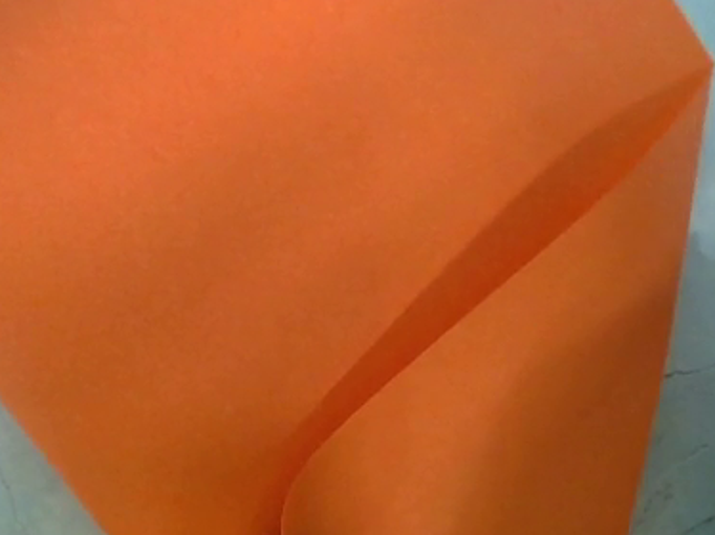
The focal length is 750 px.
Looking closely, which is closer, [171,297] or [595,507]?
[171,297]

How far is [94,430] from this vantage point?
0.084 m

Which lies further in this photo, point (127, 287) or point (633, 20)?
point (633, 20)

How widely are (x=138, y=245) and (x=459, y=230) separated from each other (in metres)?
0.041

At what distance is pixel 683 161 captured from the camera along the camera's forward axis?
0.362ft

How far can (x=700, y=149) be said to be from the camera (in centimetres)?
11.2

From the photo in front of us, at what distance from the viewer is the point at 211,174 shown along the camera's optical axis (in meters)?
0.088

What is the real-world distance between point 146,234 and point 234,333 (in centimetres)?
1.6

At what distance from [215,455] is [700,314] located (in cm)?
7.3

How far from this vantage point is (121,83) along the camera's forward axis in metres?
0.084

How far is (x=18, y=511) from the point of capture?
8.2 cm

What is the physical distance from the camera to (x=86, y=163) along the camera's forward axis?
0.271 ft

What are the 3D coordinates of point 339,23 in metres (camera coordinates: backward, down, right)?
(-0.093, -0.029, -0.002)

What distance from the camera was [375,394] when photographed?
0.095 meters

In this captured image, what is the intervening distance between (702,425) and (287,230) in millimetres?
69

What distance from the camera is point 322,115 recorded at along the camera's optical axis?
0.092 metres

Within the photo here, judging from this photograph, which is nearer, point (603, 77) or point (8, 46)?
point (8, 46)

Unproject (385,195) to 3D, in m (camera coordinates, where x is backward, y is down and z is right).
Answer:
(-0.095, -0.009, 0.003)

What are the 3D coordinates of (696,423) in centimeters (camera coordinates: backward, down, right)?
(-11.4, 2.3, 4.9)
